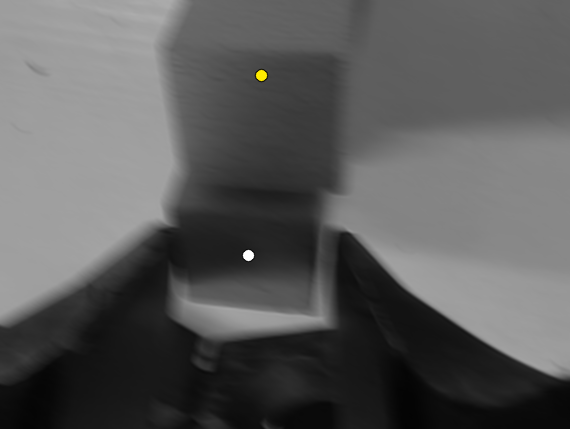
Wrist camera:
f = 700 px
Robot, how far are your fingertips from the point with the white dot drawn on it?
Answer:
Looks like 11 mm.
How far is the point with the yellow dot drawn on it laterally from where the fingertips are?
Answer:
Around 3 mm to the right.
